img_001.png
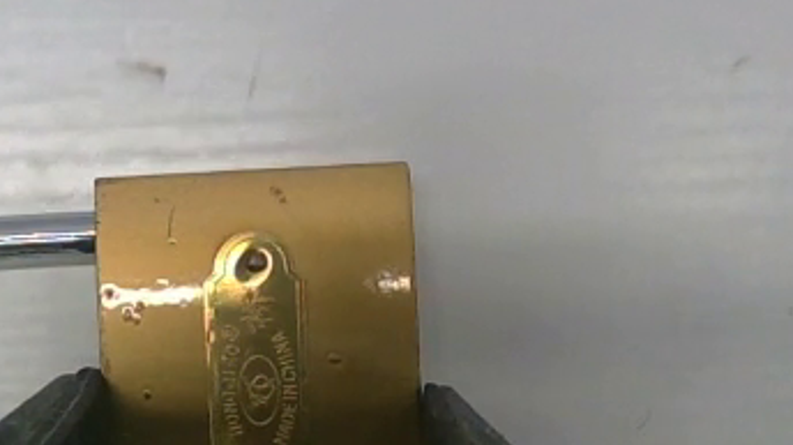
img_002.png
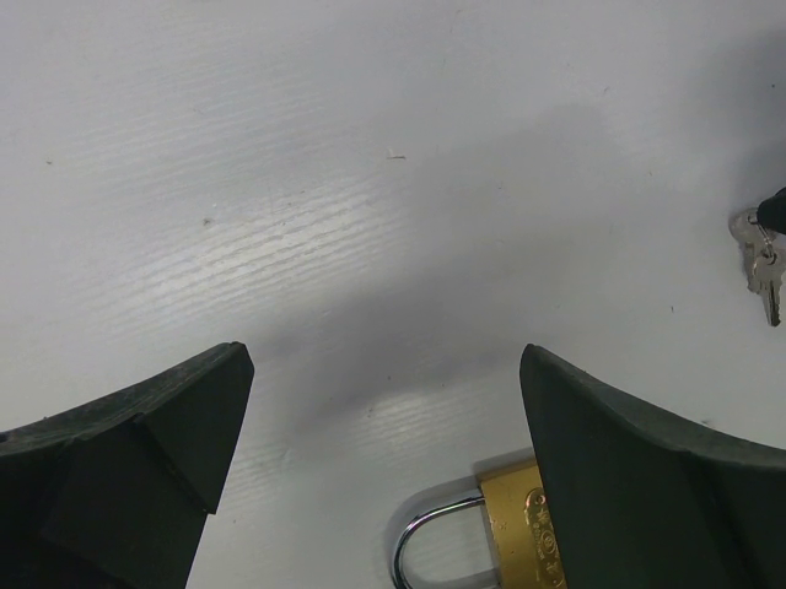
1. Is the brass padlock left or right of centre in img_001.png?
left
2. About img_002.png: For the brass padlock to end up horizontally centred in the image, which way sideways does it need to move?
left
